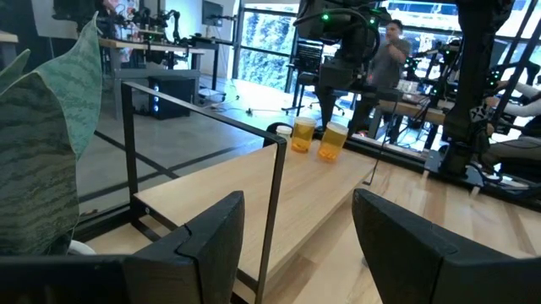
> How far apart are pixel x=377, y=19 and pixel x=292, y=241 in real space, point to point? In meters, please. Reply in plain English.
Between pixel x=377, y=19 and pixel x=292, y=241, the distance is 0.368m.
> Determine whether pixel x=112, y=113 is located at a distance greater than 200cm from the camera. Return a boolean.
True
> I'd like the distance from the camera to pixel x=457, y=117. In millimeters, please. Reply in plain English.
From the viewpoint of this photo, pixel x=457, y=117 is 609mm away.
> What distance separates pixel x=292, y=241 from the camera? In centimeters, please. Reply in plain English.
From the viewpoint of this photo, pixel x=292, y=241 is 30.0cm away.
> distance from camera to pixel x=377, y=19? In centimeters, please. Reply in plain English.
From the lens, pixel x=377, y=19 is about 43.3cm away.
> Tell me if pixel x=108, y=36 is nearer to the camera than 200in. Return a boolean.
True
